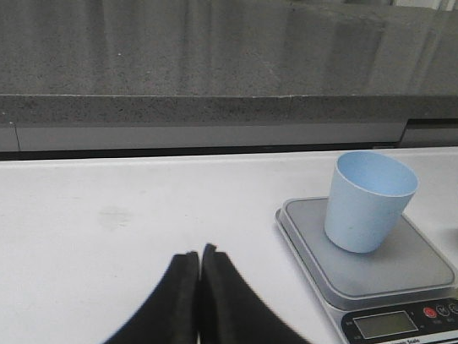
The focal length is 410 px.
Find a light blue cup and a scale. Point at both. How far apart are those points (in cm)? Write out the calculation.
Light blue cup: at (359, 221), depth ≈ 38.8 cm
Scale: at (395, 303), depth ≈ 38.6 cm
Difference across the image ≈ 8.2 cm
Depth difference = 38.8 − 38.6 = 0.2 cm
Distance = √(difference across the image² + depth difference²) = √(8.2² + 0.2²) = 8.2 cm
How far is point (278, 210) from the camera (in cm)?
49.2
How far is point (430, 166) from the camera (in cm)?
64.4
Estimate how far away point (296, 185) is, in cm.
57.4
